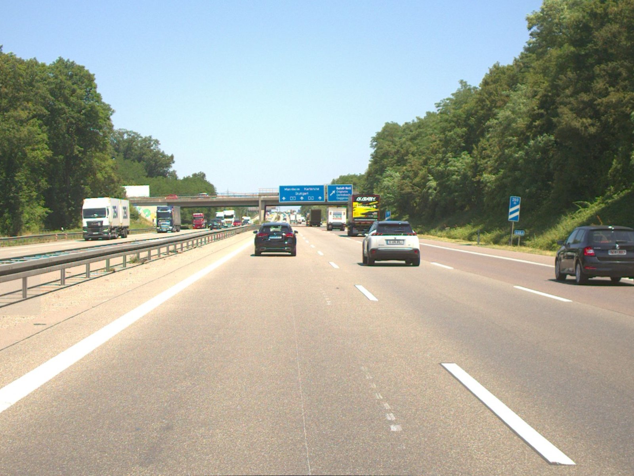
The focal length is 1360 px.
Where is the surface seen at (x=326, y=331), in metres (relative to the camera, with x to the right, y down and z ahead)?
(0.13, 1.27, 18.76)

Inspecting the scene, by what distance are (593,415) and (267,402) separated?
8.79ft

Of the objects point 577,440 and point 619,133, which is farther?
point 619,133

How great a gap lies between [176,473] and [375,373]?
5.71m

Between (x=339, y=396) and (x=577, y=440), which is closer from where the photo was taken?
(x=577, y=440)

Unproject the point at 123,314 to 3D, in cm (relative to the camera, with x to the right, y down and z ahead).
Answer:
(-304, 120, 2134)

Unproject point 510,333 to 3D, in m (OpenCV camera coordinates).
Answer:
(2.63, 1.29, 18.51)

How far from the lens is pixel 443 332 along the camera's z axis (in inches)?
726

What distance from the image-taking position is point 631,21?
68238 millimetres

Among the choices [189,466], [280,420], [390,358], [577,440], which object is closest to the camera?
[189,466]

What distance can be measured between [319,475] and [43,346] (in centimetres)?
864

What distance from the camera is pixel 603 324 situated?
66.2 ft

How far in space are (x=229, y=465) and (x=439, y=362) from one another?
21.4 feet

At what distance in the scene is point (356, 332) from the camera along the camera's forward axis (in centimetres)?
1832

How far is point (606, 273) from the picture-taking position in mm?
31893

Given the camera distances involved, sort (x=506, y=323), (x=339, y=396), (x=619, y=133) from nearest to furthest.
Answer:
(x=339, y=396)
(x=506, y=323)
(x=619, y=133)

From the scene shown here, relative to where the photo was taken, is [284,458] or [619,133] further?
[619,133]

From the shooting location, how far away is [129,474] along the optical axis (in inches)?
319

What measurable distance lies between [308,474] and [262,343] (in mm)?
8672

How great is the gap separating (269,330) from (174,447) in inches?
381

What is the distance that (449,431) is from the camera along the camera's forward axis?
32.7ft

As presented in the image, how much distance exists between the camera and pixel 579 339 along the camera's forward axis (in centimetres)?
1775

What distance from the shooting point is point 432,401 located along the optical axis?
37.5 ft
